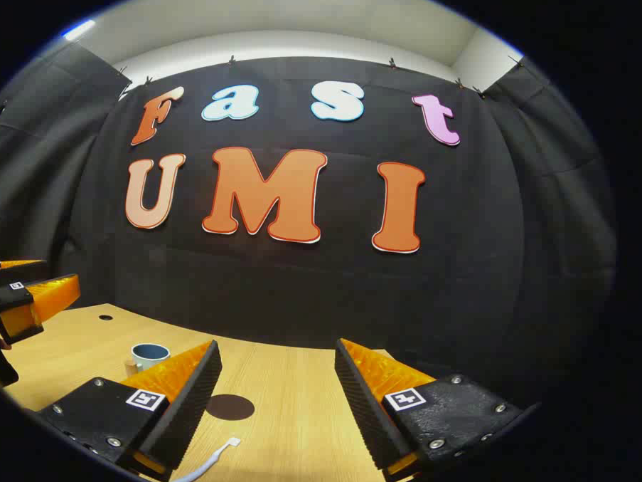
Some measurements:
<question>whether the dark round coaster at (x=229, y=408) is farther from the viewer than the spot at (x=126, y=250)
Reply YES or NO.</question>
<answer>NO.</answer>
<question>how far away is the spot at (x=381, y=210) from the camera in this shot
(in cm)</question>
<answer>That's 62cm.</answer>
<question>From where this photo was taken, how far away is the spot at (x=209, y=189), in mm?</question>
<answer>Roughly 624mm from the viewpoint.</answer>
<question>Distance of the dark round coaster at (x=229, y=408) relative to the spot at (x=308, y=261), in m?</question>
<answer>Roughly 0.46m in a straight line.</answer>
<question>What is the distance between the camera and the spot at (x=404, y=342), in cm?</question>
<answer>63cm.</answer>
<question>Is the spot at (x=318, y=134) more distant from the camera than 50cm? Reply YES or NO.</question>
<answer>YES.</answer>
